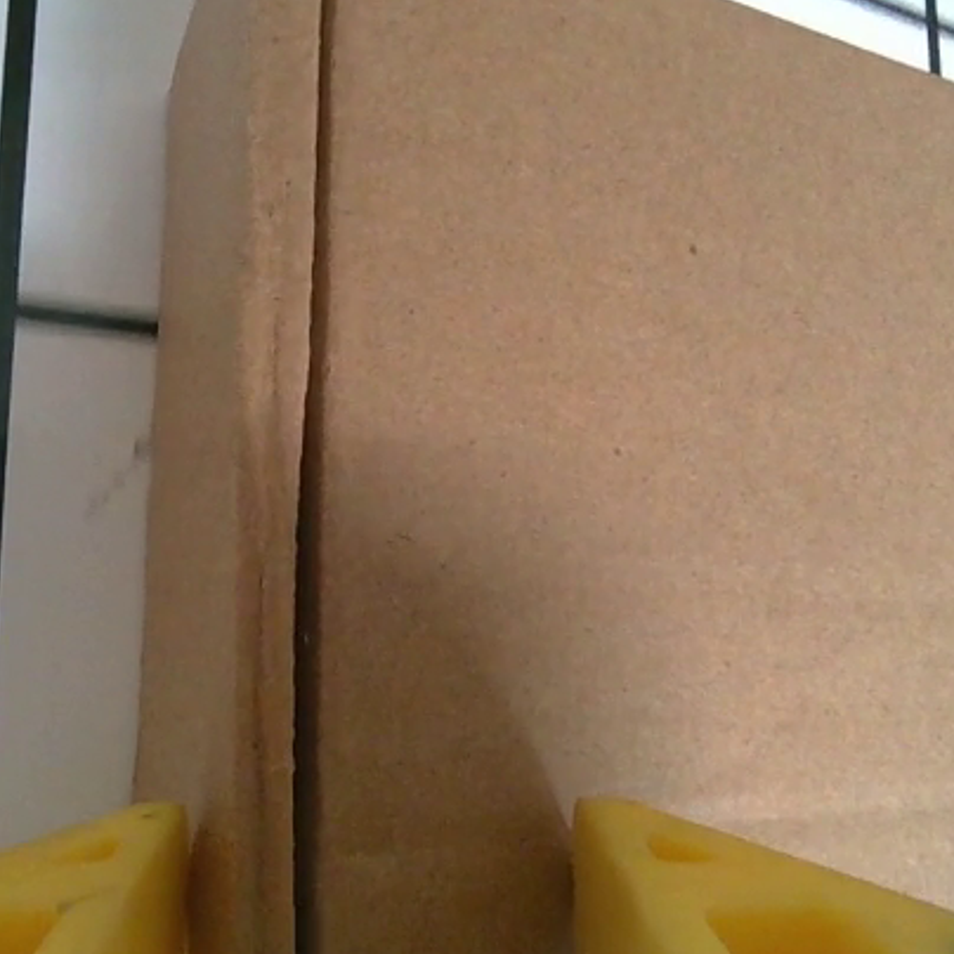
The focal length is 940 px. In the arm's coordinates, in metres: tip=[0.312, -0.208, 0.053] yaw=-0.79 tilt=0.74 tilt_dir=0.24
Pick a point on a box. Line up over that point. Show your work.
Box: at (676, 412)
Spot straight below the gripper: (377, 848)
Error right in the image ≈ 0.034 m
Error up in the image ≈ 0.048 m
Image right, in the arm's axes = (cos(yaw), sin(yaw)) = (cos(-0.79), sin(-0.79)) = (0.704, -0.710)
Image up, in the arm's axes = (-sin(yaw), cos(yaw)) = (0.710, 0.704)
Move = error right · image right + error up · image up = 0.034 · (0.704, -0.710) + 0.048 · (0.710, 0.704) = (0.058, 0.010) m
New position = tip + move = (0.312, -0.208) + (0.058, 0.010) = (0.370, -0.198) m
Length of the move = √(0.058² + 0.010²) = 0.059 m
Already lined up (within 0.02 m)? 0.059 ≥ 0.02, so no
